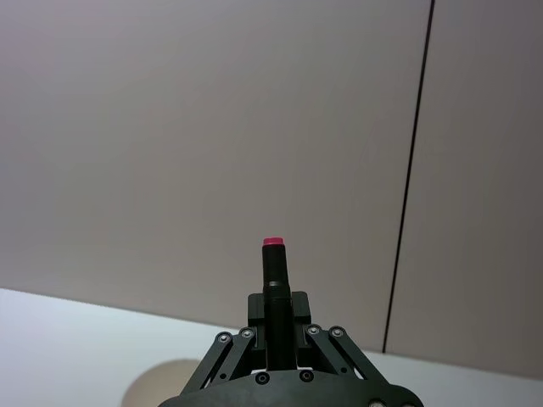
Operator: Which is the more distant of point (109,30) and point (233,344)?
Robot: point (109,30)
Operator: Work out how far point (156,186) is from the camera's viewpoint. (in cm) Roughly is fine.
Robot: 50
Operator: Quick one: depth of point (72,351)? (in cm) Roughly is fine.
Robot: 46
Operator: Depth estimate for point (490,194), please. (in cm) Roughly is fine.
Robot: 39
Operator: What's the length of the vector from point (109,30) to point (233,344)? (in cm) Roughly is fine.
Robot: 46
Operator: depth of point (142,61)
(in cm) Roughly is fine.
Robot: 45
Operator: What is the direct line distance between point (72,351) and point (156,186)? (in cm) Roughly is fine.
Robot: 26
